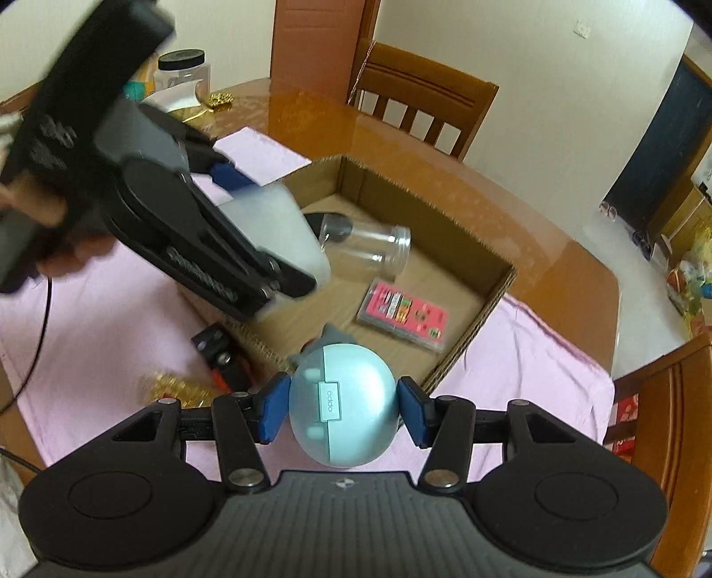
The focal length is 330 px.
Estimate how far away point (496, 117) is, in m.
1.595
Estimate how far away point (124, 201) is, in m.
0.095
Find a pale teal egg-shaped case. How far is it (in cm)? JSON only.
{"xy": [342, 405], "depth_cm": 11.8}
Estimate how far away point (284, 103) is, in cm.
60.7
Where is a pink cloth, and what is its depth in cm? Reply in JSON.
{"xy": [534, 351], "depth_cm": 33.7}
